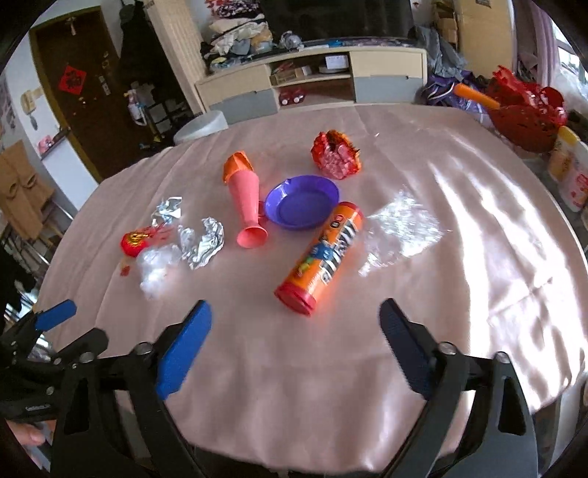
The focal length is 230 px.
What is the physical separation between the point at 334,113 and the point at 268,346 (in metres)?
0.406

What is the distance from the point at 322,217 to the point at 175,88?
200.7 centimetres

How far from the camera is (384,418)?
0.102 m

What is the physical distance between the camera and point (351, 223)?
0.178 meters

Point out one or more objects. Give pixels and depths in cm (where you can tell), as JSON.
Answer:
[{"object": "clear plastic wad", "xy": [156, 267]}, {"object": "desk", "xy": [459, 257], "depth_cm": 15.4}, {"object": "purple dish", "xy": [302, 201], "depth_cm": 23.8}]

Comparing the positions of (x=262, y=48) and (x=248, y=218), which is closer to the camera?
(x=248, y=218)

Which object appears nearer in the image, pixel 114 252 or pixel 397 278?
pixel 397 278

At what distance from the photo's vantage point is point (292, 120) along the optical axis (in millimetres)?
393

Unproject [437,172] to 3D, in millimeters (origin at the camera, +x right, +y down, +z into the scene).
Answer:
(173, -83, 223)

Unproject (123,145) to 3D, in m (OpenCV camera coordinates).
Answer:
(-1.779, -1.018, 1.714)

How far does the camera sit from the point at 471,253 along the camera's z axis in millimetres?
153

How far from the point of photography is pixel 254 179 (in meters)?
0.244

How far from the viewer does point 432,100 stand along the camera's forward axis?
3.258 ft

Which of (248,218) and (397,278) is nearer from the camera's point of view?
(397,278)

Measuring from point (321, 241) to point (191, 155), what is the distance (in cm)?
36.5

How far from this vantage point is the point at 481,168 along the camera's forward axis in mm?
210

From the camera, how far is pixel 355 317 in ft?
0.500
